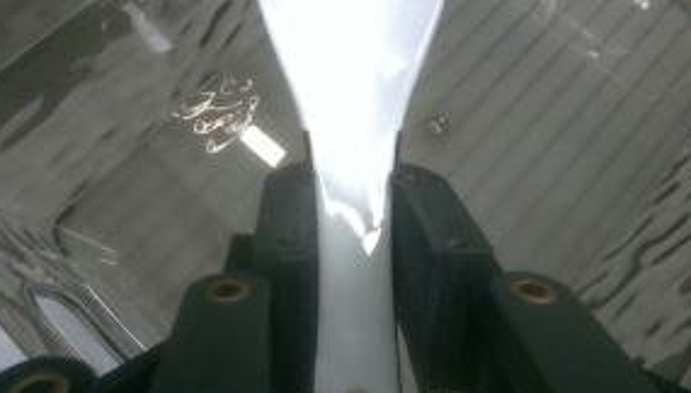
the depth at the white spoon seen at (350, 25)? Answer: 90 mm.
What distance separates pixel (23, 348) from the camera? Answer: 104 mm.
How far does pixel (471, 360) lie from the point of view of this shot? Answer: 76 mm.
